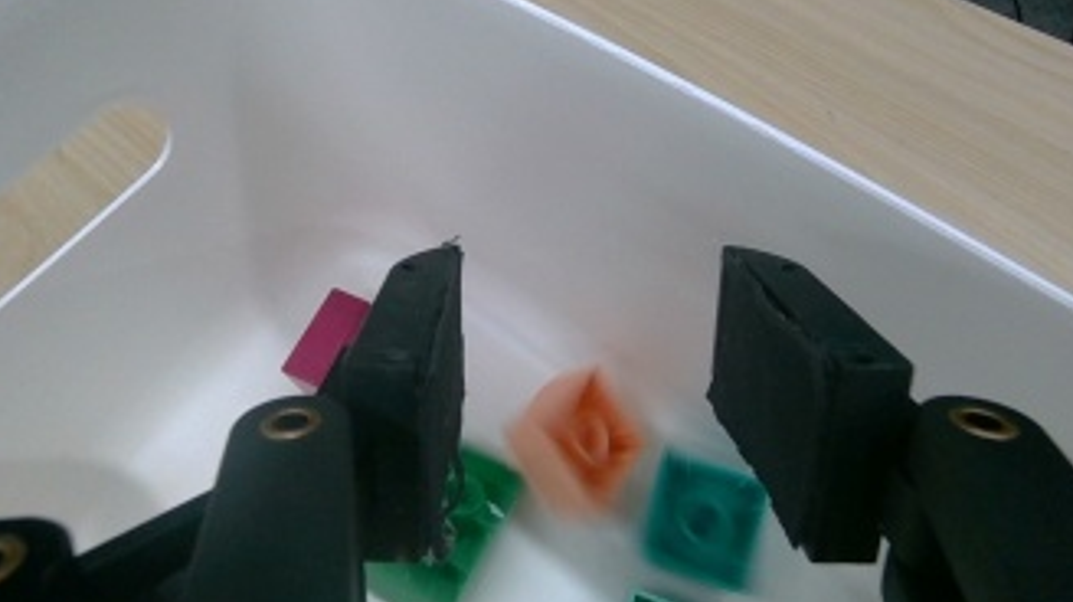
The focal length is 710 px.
Question: Determine whether the teal square plastic building block at (711,498) is wider than 0.07 meters. Yes or no?
Answer: No.

Question: Estimate the true distance between the red plastic block at (335,325) and the teal square plastic building block at (711,498). Use a full sentence.
Answer: The estimated distance from the teal square plastic building block at (711,498) to the red plastic block at (335,325) is 0.126 meters.

Question: distance from camera to the teal square plastic building block at (711,498)? Use a full sentence.
Answer: The range from the camera to the teal square plastic building block at (711,498) is 0.208 meters.

Question: What is the depth value of the red plastic block at (335,325)? Use a full sentence.
Answer: The red plastic block at (335,325) has a depth from the camera of 0.226 meters.

